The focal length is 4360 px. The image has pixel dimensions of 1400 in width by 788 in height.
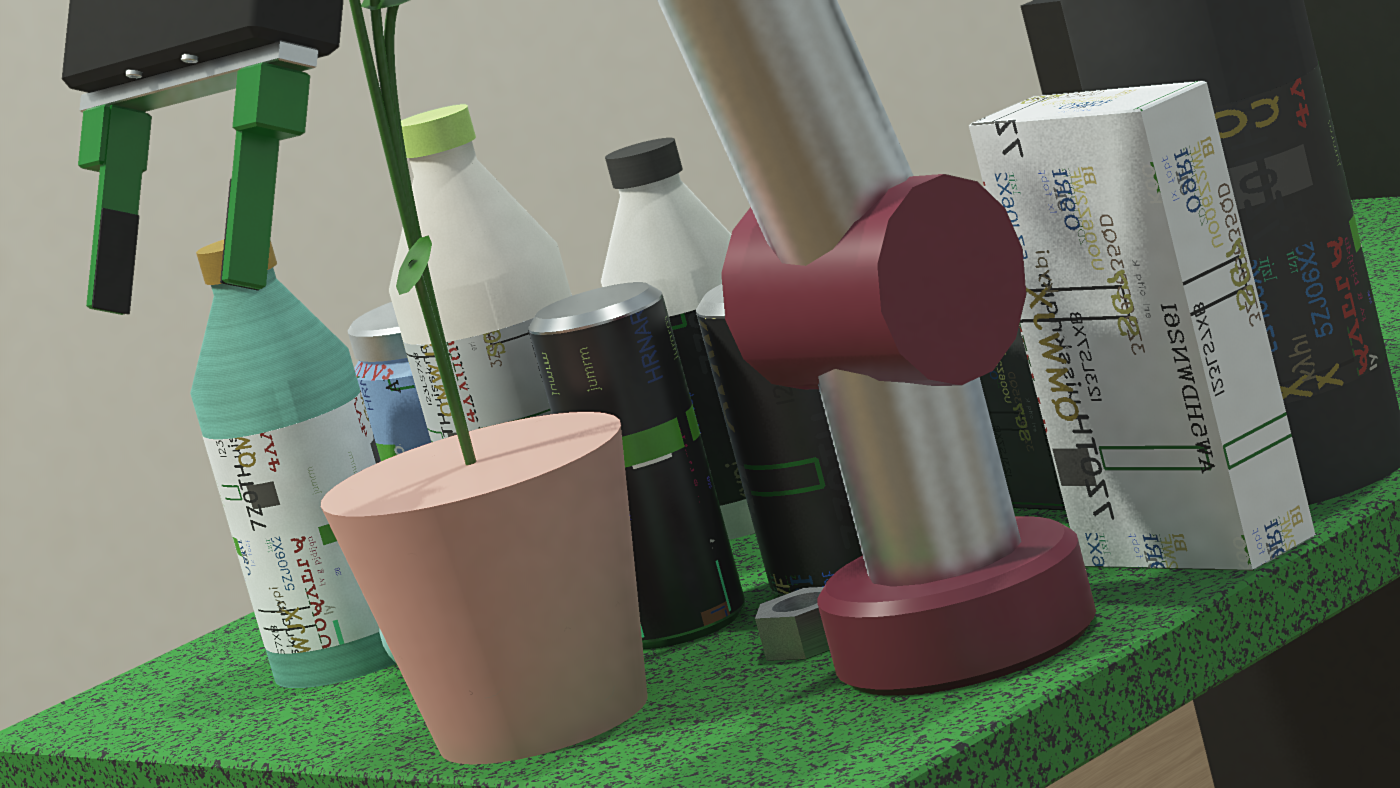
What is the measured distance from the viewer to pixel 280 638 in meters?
1.755

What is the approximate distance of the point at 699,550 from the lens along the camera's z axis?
5.464 feet

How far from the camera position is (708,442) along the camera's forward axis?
180.1 cm

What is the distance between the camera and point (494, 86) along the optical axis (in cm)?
480.6

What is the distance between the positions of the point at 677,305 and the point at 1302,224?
0.959 ft

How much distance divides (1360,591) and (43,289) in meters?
3.091

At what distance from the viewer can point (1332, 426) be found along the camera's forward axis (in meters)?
1.626

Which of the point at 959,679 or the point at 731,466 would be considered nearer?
the point at 959,679

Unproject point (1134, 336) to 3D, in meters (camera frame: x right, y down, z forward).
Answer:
(0.156, -0.021, 1.568)

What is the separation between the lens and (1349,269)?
5.345 feet

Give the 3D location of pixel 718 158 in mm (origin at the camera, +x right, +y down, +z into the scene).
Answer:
(21, -268, 4959)

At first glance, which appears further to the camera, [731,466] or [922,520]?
[731,466]

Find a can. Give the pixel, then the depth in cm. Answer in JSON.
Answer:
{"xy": [661, 451], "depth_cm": 165.5}

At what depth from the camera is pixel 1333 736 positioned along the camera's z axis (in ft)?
7.469

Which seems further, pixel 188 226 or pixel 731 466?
pixel 188 226

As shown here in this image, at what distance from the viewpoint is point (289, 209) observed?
4684 mm

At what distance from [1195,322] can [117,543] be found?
3158 mm

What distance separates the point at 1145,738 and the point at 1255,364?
2.644m

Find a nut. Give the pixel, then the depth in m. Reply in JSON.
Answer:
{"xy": [792, 626], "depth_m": 1.604}
